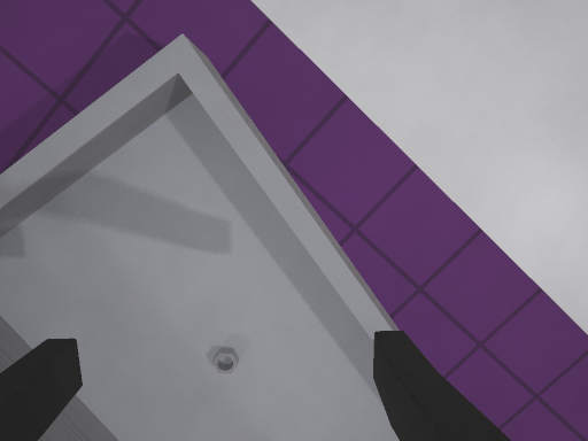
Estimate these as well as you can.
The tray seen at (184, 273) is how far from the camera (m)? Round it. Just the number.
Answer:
0.17
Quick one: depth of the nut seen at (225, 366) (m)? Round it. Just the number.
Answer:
0.18
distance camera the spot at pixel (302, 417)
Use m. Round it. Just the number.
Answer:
0.19
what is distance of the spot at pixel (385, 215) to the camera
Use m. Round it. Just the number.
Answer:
0.17
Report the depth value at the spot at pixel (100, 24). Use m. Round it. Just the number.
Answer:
0.15
